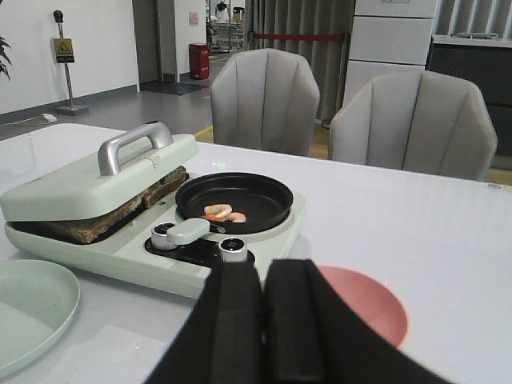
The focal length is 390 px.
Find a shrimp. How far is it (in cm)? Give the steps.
Location: (218, 212)
Edge pixels: (205, 212), (230, 212)
Size in pixels = 230 − 205 = 25 px
Physical size ≈ 3.5 cm
Depth = focal length × physical size ÷ size in pixels = 390 × 3.5 ÷ 25 = 54.6 cm
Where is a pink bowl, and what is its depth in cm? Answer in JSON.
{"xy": [374, 303], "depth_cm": 41.3}
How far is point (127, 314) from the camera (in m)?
0.437
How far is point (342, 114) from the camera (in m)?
1.257
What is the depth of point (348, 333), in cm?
7.6
